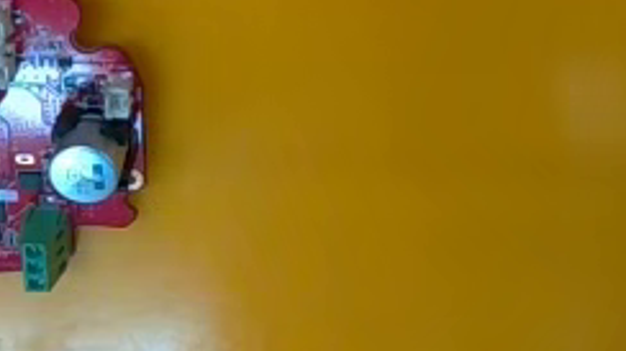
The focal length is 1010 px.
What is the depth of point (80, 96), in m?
0.233
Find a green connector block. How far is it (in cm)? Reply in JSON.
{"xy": [44, 239], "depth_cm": 24.1}
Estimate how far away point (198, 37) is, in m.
0.241
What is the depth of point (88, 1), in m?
0.236
